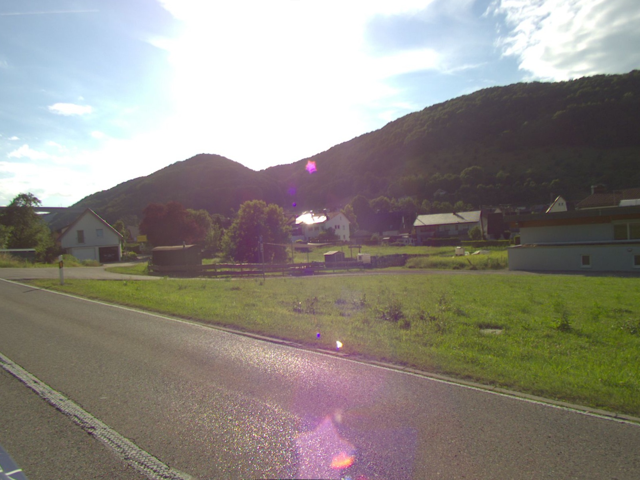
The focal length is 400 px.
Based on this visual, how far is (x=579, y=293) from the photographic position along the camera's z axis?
1699cm

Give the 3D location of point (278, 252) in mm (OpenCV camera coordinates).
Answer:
(-5762, 1642, 53985)

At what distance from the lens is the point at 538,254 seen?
34.1 m

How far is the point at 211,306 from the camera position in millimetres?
11749

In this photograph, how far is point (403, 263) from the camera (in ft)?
158

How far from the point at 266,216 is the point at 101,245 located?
93.7ft

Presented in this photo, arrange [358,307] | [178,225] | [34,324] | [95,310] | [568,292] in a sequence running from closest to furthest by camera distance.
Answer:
[34,324] → [95,310] → [358,307] → [568,292] → [178,225]

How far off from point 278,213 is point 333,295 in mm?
45013

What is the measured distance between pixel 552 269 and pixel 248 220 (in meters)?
35.5

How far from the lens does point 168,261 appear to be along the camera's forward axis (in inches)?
1112

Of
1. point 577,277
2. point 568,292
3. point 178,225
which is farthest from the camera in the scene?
point 178,225

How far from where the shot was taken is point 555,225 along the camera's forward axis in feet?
117

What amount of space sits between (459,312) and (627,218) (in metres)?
30.5

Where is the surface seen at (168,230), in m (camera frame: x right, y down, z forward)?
(-25.58, -1.58, 65.72)

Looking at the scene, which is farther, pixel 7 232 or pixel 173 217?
pixel 173 217

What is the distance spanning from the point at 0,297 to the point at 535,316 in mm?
14693

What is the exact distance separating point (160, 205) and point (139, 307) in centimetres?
6777

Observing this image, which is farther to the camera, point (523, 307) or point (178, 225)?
point (178, 225)

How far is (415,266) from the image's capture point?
42.0m

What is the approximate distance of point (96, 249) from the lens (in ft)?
178

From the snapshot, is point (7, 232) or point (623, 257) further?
point (7, 232)

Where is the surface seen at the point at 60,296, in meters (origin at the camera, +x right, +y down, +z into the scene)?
(-7.69, 1.61, 11.38)

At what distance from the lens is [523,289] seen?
18.0 meters
